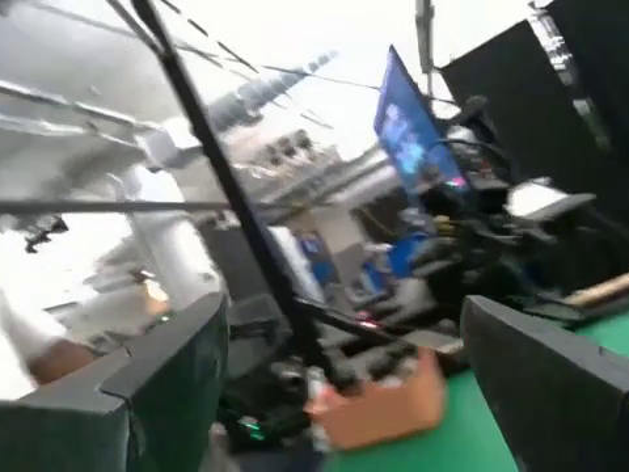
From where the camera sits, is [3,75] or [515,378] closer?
[515,378]

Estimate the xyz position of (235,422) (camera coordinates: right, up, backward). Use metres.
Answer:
(-0.169, -0.398, -0.900)

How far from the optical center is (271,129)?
16.061ft

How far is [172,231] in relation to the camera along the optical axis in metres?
4.092

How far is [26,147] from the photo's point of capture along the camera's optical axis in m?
3.177

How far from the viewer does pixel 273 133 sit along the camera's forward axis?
4906mm

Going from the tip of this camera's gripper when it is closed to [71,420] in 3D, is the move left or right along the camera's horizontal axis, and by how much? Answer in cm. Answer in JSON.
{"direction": "left", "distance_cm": 3.6}

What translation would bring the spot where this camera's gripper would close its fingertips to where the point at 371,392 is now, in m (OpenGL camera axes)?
(0.077, -0.220, -0.539)

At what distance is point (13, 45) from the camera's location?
2.457 meters

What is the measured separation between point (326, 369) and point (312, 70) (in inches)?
128.38

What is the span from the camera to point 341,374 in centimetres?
68.2

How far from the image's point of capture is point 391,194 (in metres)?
5.127

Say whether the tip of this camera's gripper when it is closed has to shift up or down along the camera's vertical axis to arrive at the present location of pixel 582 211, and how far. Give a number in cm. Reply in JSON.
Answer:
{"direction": "up", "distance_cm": 8.4}

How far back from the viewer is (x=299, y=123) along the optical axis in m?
4.940

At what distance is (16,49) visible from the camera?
2.492 m

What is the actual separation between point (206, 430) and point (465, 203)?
0.646m

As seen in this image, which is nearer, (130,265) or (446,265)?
(446,265)

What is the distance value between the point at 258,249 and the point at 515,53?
204.1cm

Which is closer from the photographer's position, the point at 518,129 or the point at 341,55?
the point at 518,129

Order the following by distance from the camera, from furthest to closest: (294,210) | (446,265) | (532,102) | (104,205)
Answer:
(294,210)
(104,205)
(532,102)
(446,265)

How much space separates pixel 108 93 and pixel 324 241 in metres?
2.909

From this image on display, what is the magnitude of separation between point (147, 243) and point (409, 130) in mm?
3449

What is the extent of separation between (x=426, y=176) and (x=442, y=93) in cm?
127.8

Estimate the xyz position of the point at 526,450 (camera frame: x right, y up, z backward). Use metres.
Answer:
(0.041, -0.042, -0.083)

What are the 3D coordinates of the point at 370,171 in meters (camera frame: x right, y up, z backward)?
(0.658, 0.770, -5.080)

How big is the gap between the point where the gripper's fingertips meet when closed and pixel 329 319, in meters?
0.722

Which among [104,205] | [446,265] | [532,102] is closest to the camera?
[446,265]
